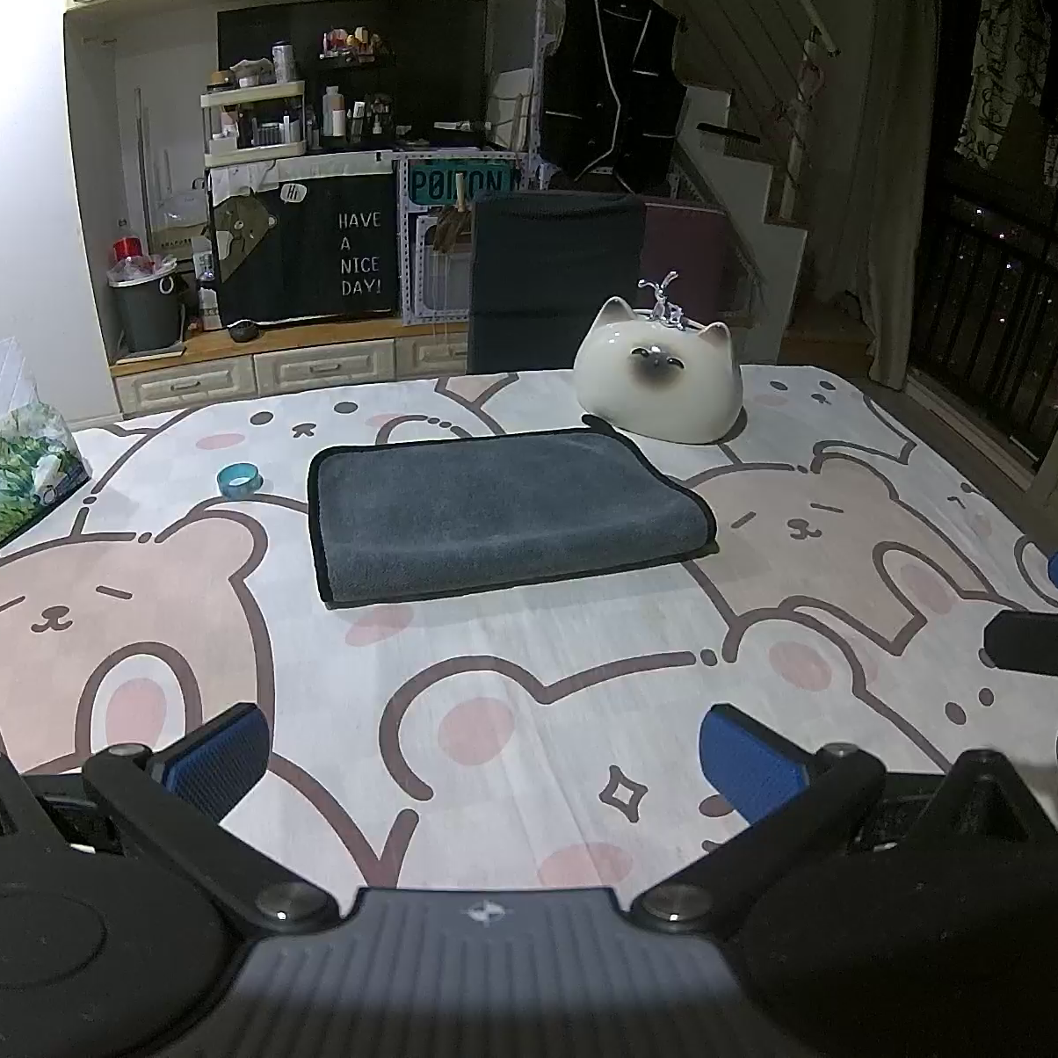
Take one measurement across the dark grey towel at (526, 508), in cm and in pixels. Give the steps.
True size ≈ 30.0 cm
Endpoints: (310, 530), (690, 492)
Apparent size = √((690 − 310)² + (530 − 492)²) = 382 px
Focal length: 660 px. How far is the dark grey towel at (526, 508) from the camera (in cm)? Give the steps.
Distance = focal length × true size / apparent size = 660 × 30.0 / 382 = 51.8 cm
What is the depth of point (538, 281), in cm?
127.3
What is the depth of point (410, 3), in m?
1.69
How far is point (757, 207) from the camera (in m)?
2.08
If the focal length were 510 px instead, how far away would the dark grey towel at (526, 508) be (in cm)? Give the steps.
Distance = focal length × true size / apparent size = 510 × 30.0 / 382 = 40.1 cm
